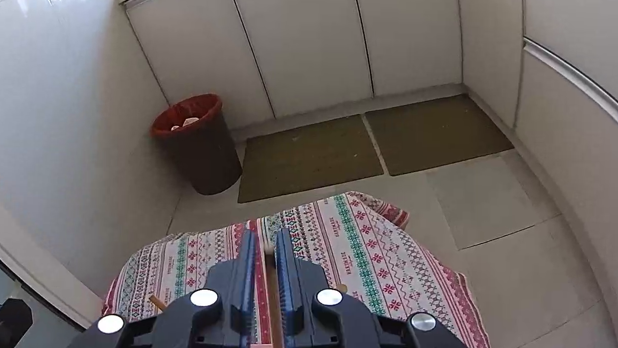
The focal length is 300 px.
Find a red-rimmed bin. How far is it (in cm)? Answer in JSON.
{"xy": [201, 148], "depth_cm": 97.0}
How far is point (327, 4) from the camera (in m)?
0.90
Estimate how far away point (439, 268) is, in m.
0.37
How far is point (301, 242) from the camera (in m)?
0.48
